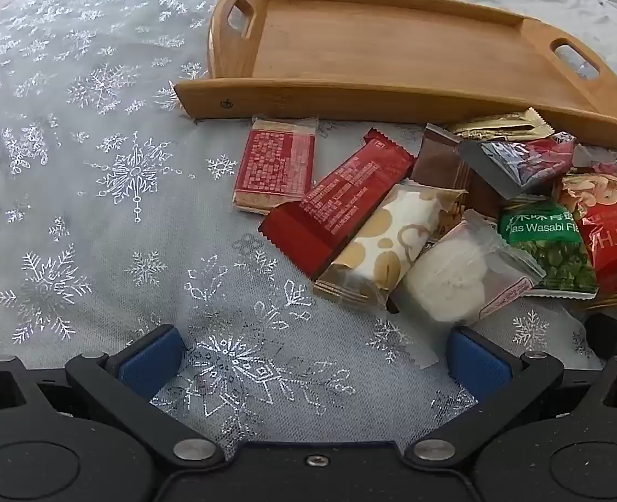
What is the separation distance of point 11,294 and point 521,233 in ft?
0.731

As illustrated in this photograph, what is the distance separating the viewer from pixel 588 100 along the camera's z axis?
288 mm

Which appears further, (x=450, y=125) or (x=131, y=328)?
(x=450, y=125)

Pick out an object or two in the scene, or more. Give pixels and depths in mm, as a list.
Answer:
- pale blue snowflake-print bedspread (46,171): 195 mm

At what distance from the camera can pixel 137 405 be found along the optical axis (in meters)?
0.072

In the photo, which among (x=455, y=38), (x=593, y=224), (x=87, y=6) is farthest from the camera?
(x=87, y=6)

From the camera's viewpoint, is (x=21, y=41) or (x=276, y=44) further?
(x=21, y=41)

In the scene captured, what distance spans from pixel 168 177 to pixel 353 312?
0.376 feet

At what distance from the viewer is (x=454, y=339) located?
0.433 feet

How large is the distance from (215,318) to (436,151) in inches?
5.29

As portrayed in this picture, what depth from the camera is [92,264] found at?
158 mm

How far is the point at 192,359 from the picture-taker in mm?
136

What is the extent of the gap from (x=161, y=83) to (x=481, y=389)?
26.9 centimetres

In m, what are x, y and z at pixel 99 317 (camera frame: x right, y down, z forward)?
(-0.081, 0.026, 0.143)

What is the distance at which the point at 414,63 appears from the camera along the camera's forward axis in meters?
0.292

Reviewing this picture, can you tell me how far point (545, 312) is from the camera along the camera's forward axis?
0.489 feet

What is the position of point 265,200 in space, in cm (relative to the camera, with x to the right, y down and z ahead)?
(-1.9, -2.3, 18.3)

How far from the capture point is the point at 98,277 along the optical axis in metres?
0.155
